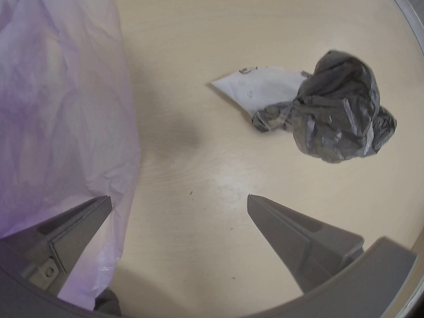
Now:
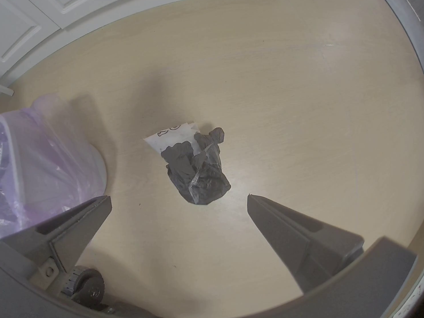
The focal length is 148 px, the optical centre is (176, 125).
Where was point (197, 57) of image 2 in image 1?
[259, 5]
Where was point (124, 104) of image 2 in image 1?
[168, 44]
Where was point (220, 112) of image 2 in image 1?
[297, 65]
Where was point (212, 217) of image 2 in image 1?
[294, 202]
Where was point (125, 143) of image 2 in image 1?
[170, 96]
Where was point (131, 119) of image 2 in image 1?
[180, 62]
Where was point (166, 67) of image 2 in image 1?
[225, 8]
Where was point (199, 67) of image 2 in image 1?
[264, 15]
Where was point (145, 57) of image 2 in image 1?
out of view
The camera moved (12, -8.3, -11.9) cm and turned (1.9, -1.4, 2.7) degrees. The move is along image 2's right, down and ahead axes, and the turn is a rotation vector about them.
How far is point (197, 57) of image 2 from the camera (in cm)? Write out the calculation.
Match in image 1: (259, 5)
Lens distortion: too large to triangulate
Estimated depth ~ 36.2 cm
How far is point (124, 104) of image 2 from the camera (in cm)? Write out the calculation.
Match in image 1: (168, 44)
Lens distortion: too large to triangulate
Estimated depth ~ 37.4 cm
